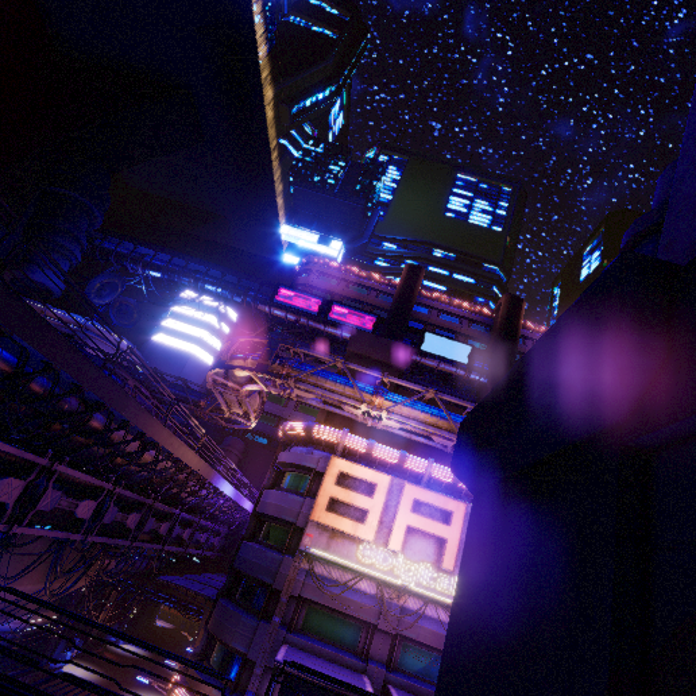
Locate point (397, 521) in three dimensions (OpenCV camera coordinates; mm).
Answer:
(2462, 8666, 21499)

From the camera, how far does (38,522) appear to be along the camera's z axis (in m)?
16.7

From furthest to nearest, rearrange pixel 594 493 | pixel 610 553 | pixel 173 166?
pixel 173 166
pixel 594 493
pixel 610 553

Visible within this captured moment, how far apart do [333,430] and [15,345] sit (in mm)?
15969

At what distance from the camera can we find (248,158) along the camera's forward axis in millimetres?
75474

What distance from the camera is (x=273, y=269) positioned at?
2914 inches

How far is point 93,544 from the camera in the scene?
21194 millimetres

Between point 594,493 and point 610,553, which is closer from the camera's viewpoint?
point 610,553

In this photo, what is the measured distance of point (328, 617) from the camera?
21.6m

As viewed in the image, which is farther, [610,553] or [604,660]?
[610,553]

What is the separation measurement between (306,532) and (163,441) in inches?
330

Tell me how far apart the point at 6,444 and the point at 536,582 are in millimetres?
15258

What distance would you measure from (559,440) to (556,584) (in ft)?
3.35

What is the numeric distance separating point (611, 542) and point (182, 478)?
25873 millimetres

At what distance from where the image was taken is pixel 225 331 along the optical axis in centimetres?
6302

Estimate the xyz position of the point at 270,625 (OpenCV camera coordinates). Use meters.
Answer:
(-3.68, 13.16, 20.49)

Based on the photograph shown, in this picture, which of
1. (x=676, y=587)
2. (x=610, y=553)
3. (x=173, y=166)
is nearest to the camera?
(x=676, y=587)

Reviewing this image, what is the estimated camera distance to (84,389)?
12733mm

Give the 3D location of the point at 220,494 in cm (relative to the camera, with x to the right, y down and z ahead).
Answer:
(-896, 1029, 3047)

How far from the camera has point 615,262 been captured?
112 inches

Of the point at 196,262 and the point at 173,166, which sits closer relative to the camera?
the point at 196,262

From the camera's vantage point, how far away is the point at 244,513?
4226 cm

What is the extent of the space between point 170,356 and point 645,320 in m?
60.9
